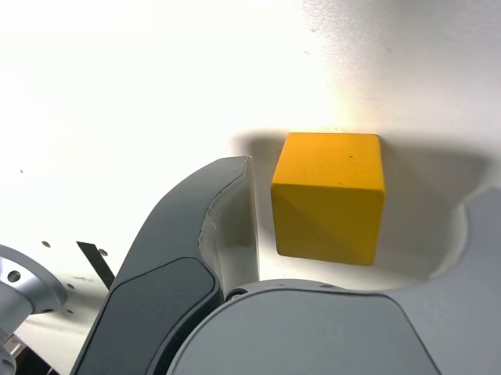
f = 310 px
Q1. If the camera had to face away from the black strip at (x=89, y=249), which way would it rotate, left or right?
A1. right

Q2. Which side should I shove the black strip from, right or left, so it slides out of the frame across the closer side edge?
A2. right

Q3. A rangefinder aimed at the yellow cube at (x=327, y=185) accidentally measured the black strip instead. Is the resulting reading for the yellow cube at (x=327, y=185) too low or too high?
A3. too high

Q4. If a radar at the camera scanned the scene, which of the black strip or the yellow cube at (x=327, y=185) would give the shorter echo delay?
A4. the yellow cube

